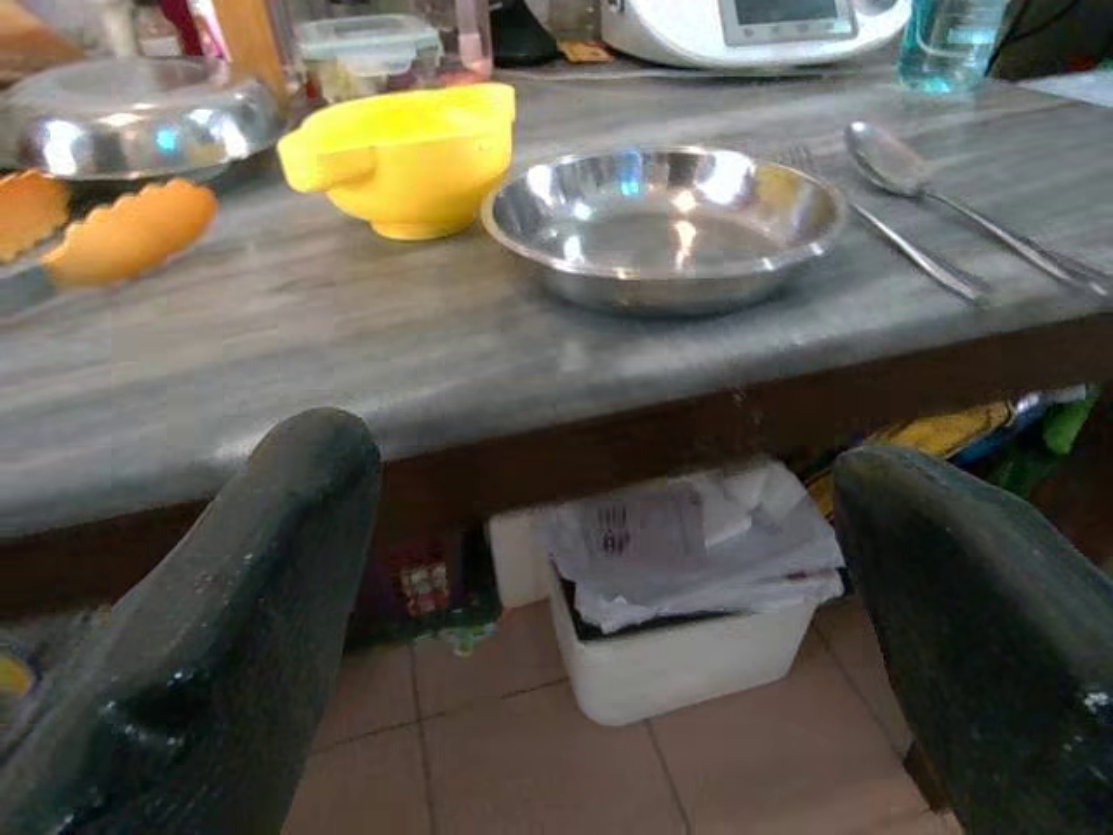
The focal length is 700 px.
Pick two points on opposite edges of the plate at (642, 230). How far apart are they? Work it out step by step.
Real span ≈ 14.8 cm
Edge pixels: (487, 230), (840, 230)
Span in pixels = 840 − 487 = 353 px
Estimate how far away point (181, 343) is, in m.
0.29
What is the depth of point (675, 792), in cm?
85.4
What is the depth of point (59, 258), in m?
0.31
